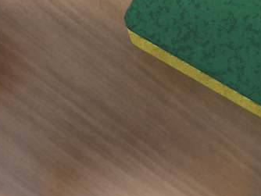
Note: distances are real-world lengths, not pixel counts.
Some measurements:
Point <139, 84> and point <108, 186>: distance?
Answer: 46mm.
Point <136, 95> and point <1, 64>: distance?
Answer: 59mm.
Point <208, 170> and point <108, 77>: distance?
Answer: 59mm.
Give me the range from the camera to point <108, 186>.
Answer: 129mm.
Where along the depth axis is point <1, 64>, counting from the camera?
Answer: 130mm.
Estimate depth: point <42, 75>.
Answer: 129mm.
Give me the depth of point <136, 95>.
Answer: 127mm.
